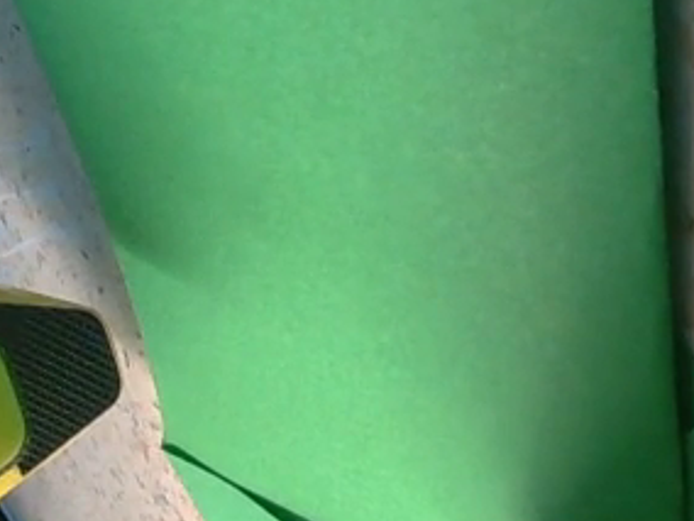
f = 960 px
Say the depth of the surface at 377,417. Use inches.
4.2 inches
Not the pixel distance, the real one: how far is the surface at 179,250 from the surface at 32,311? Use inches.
1.4 inches
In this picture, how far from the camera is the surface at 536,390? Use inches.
3.2 inches
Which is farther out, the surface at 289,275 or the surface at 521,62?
the surface at 289,275
